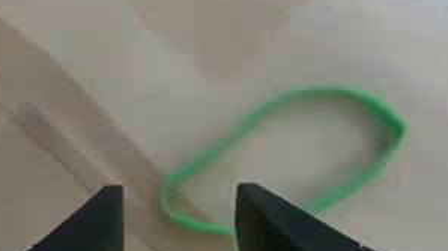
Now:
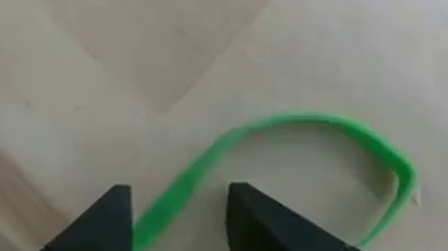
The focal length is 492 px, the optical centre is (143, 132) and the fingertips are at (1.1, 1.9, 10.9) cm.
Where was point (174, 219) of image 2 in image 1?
[218, 160]
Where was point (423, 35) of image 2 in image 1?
[411, 31]
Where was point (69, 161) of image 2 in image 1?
[151, 118]
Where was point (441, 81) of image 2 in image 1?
[425, 64]
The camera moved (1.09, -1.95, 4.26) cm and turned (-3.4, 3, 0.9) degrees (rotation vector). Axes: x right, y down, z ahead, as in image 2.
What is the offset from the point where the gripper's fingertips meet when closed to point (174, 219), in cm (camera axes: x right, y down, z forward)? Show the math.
Same point in image 1: (218, 160)
Lens distortion: small
With the camera's turn undone = (218, 160) rotated by (3.4, -3, -0.9) degrees = (192, 130)
Shift in y = 130 - 219 = -89 px
Pixels from centre = 130 - 132 = -2 px
Depth = (focal length * move down - pixels from centre * move ahead) / shift = (492 * (-1.95) - (-2) * 4.26) / (-89) = (-959.4 - (-8.52)) / (-89) = -950.88 / (-89) = 10.7 cm
Right of the camera = (x - centre x) * depth / focal length = (174 - 143) * 10.7 / 492 = 0.7 cm
Down from the camera = (y - centre y) * depth / focal length = (219 - 132) * 10.7 / 492 = 1.9 cm
Offset = (right, down, depth) - fingertips = (0.7, 1.9, 10.7) - (1.1, 1.9, 10.9) = (-0.4, 0.0, -0.2) cm
Would closing now pinch that exact spot? yes
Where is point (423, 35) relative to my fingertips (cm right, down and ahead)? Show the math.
Same point in image 1: (411, 31)
Lens distortion: small
With the camera's turn undone = (411, 31) rotated by (3.4, -3, -0.9) degrees = (380, -1)
Shift in x = 380 - 423 = -43 px
Pixels from centre = 380 - 143 = 237 px
Depth = (focal length * move right - pixels from centre * move ahead) / shift = (492 * 1.09 - 237 * 4.26) / (-43) = (536.28 - 1009.62) / (-43) = -473.34 / (-43) = 11.0 cm
Right of the camera = (x - centre x) * depth / focal length = (423 - 143) * 11.0 / 492 = 6.3 cm
Down from the camera = (y - centre y) * depth / focal length = (35 - 132) * 11.0 / 492 = -2.2 cm
Offset = (right, down, depth) - fingertips = (6.3, -2.2, 11.0) - (1.1, 1.9, 10.9) = (5.2, -4.1, 0.1) cm
Would closing now pinch that exact spot? no
